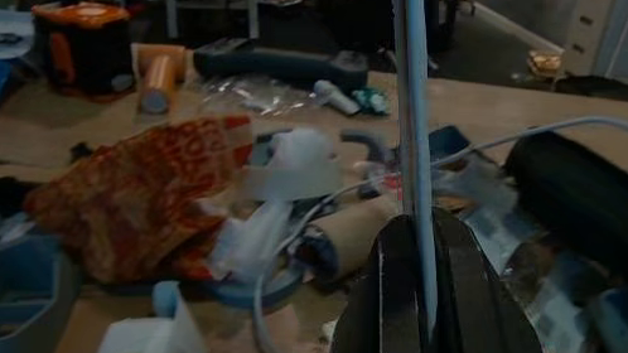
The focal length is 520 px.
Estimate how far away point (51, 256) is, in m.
0.29
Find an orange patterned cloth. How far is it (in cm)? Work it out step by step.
Pixel: (124, 207)
Opposite edges: (136, 136), (145, 278)
Size in pixels = sqrt((145 - 136)^2 + (278 - 136)^2) = 142 px
Real size ≈ 8.5 cm
Depth = focal length * real size / size in pixels = 520 * 8.5 / 142 = 31.1 cm
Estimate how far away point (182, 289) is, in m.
0.31
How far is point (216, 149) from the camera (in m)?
0.32
